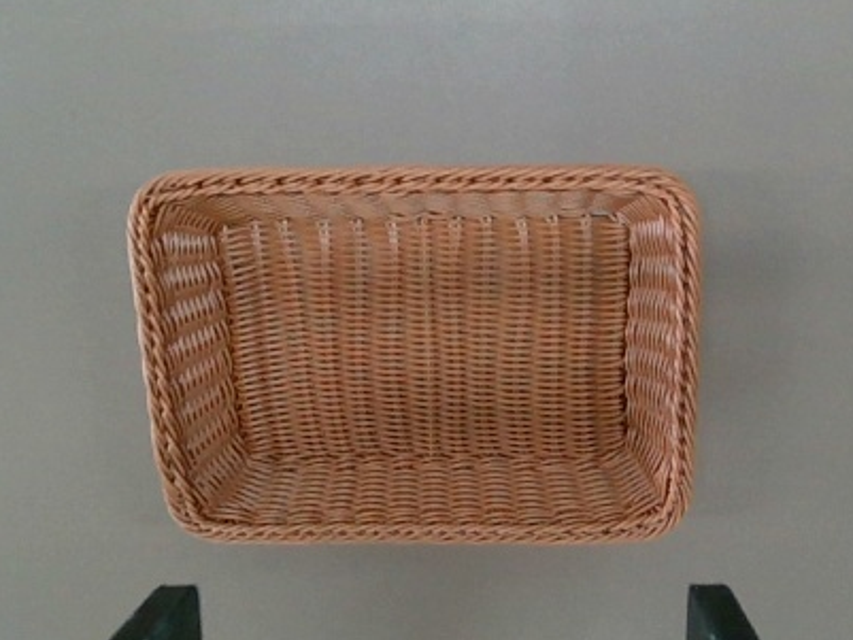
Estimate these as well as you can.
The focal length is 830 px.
Can the hand, opened 10 cm, get around the brown basket located at (394, 356)? True or false?
False
Let me know the length of the brown basket located at (394, 356). Measure in cm.
33.7
